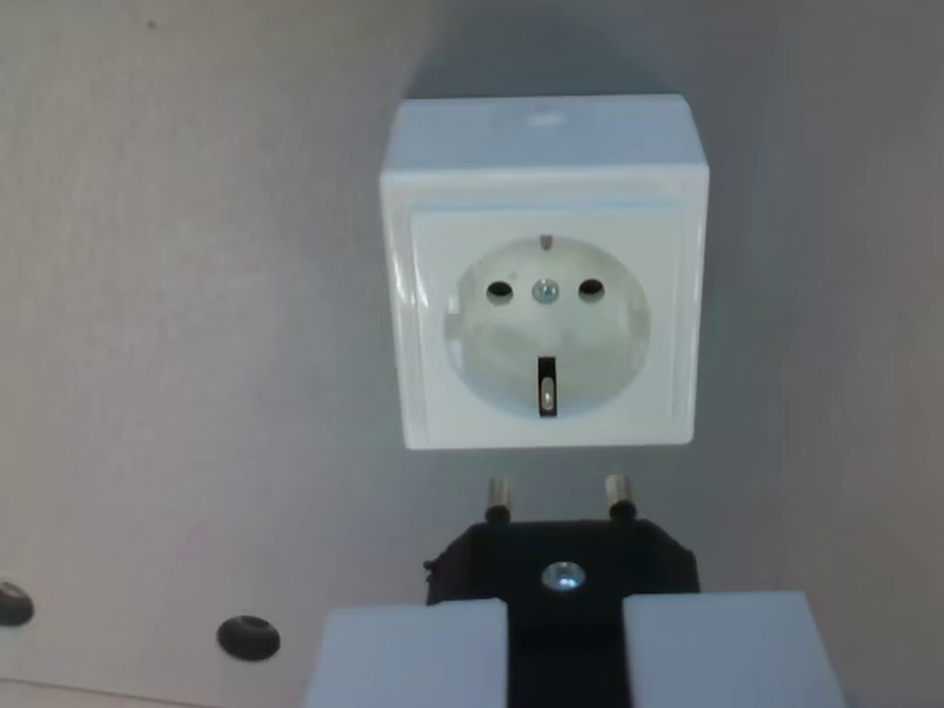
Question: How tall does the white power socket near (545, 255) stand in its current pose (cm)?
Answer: 5.1

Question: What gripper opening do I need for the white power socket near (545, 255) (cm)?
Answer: 5.9

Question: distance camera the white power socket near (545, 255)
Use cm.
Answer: 20.1

